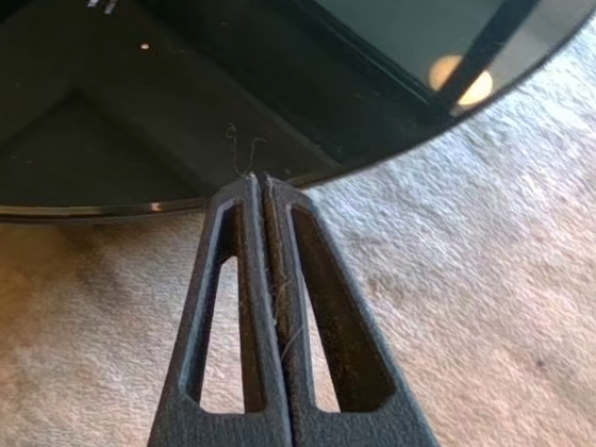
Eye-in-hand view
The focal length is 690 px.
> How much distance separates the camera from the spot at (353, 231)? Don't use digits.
eighty-eight centimetres
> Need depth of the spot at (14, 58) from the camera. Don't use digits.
thirty-nine centimetres
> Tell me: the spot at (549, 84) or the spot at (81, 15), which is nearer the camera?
the spot at (81, 15)
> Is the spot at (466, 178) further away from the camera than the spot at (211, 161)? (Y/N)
Y
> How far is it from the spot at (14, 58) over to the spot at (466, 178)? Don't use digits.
sixty-nine centimetres
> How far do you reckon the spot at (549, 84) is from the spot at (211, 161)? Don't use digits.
eighty centimetres
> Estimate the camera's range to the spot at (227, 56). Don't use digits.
forty-one centimetres
